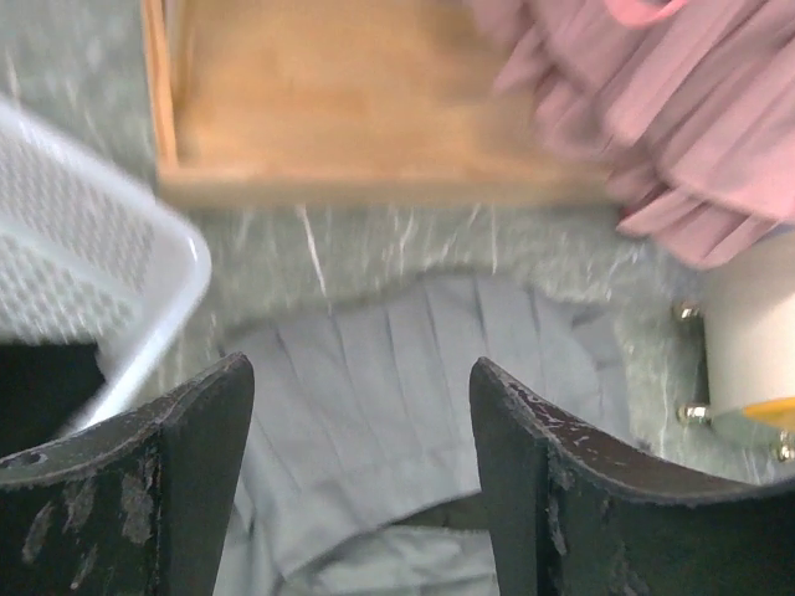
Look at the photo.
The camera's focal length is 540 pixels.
Which half of the photo would you search to find the part of the basket near (9, 229), left or right? Left
To get rid of the pink ruffled garment near (737, 98) with a single half-width crop, which side should I cut away, right or left? Right
